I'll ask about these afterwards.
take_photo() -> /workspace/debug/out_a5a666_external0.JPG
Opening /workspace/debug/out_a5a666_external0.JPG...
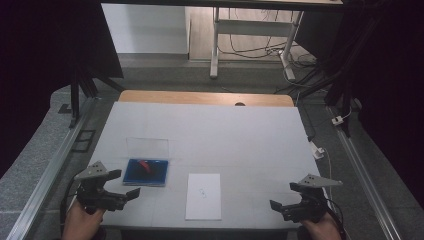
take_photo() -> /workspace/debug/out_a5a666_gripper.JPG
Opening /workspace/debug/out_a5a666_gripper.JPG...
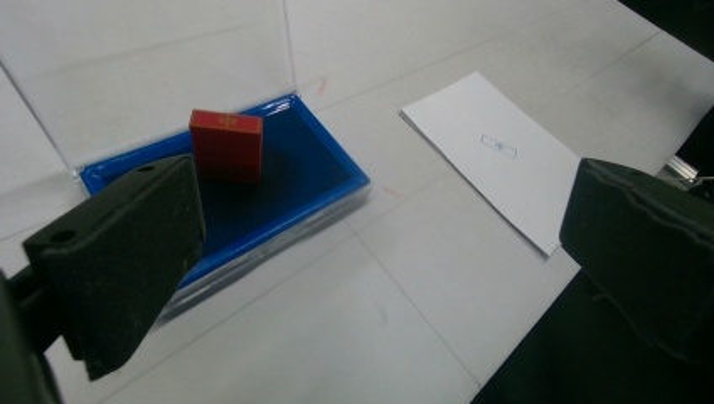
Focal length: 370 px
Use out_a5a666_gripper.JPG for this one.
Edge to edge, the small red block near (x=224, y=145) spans 1.3 inches.
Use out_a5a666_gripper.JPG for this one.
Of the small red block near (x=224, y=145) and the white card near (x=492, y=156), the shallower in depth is the small red block.
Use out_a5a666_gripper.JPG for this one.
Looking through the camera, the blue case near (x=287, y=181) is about 8.3 inches away.
